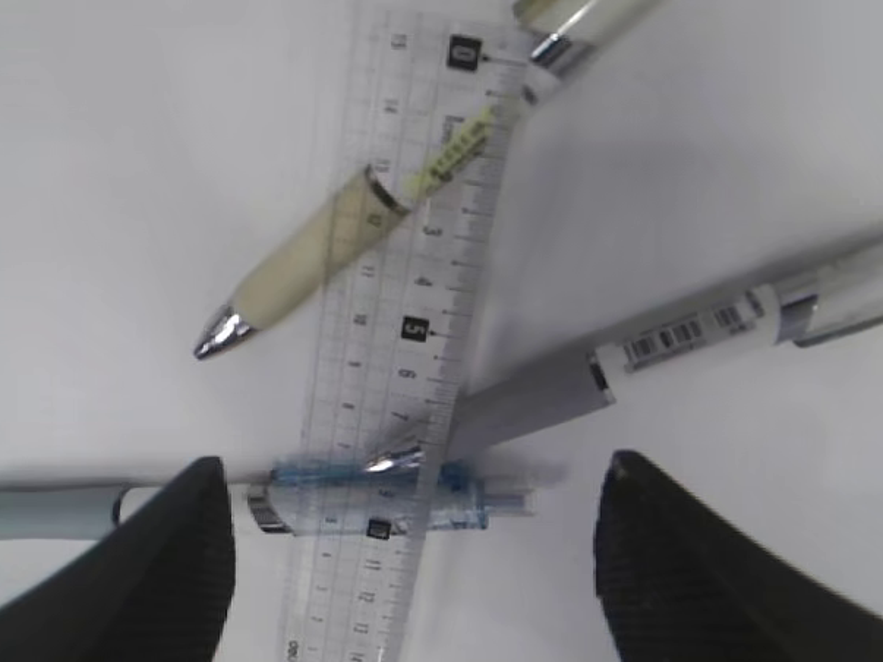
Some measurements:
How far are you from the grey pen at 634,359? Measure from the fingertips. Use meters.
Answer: About 0.050 m.
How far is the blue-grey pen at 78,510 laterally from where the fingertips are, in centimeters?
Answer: Left 7.7 cm.
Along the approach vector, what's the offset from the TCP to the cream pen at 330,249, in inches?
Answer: About 1.1 in.
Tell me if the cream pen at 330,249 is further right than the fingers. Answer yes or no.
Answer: No.
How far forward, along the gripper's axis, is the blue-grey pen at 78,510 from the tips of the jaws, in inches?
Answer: About 1.5 in.
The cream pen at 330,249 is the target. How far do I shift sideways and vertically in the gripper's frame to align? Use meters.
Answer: Left 0.014 m, up 0.031 m.
